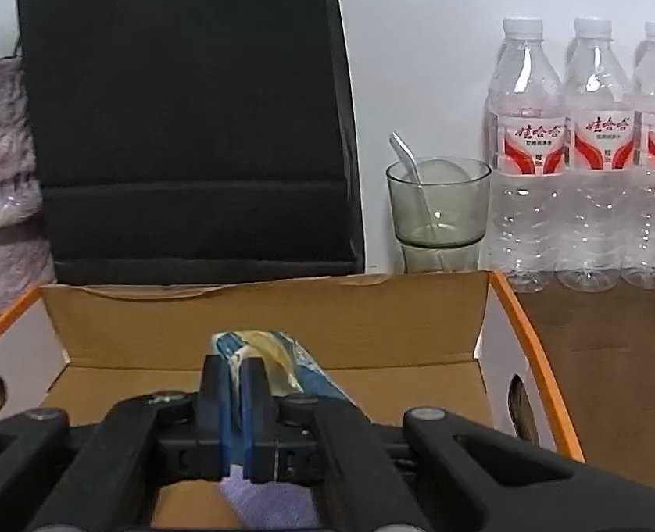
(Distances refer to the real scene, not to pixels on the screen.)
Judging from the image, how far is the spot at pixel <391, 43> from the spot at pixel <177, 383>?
about 0.321 metres
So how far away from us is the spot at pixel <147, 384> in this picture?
about 0.396 metres
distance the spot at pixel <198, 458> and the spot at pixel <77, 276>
about 0.415 metres
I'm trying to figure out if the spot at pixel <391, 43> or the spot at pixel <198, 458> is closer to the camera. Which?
the spot at pixel <198, 458>
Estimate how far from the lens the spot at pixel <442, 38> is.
about 0.455 metres
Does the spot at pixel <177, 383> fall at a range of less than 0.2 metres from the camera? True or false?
false
